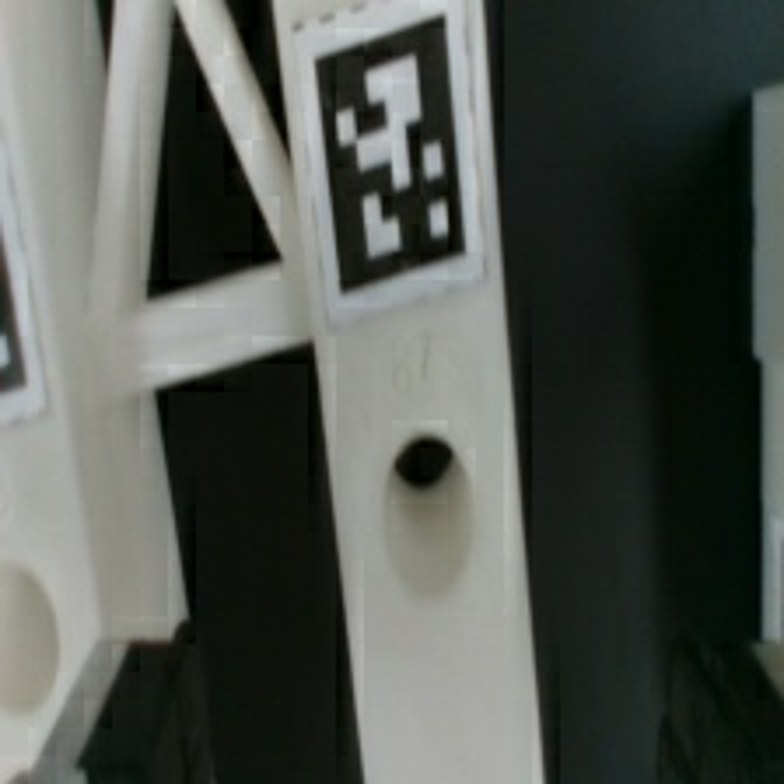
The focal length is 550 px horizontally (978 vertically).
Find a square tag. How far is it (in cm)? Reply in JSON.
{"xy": [386, 103], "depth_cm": 8.3}
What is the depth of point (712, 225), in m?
0.11
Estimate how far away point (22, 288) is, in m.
0.09
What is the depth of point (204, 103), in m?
0.11
